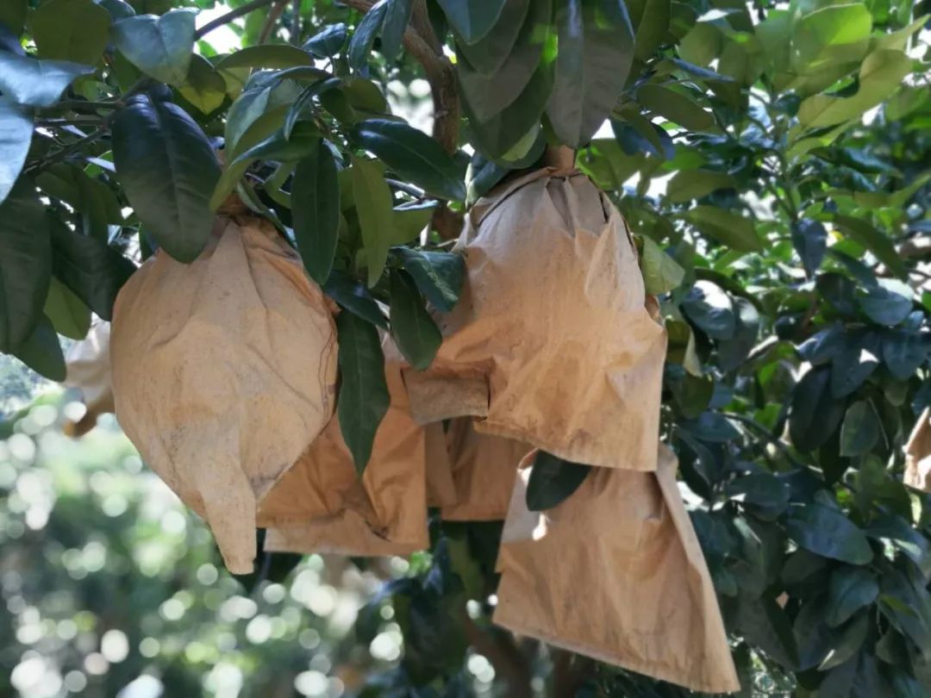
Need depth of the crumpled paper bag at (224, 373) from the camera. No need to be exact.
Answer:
about 137 cm
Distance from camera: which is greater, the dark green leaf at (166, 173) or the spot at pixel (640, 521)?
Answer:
the spot at pixel (640, 521)
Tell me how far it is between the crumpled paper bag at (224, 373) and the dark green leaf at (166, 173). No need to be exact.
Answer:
about 15 cm
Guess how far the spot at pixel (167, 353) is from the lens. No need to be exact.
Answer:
about 137 cm
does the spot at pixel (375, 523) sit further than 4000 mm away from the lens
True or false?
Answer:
false
